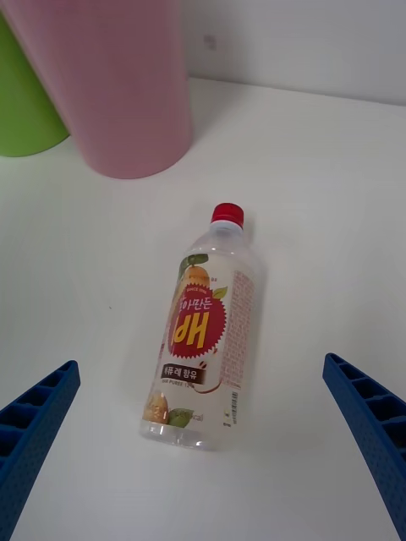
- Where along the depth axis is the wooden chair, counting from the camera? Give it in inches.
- I don't see any wooden chair in this image.
- How far is it from the surface at (108, 489) over to the surface at (167, 331)? Give it in inches.
- 5.1 inches
- Distance of the surface at (67, 18) from the lens? Give it in inches.
- 9.5 inches
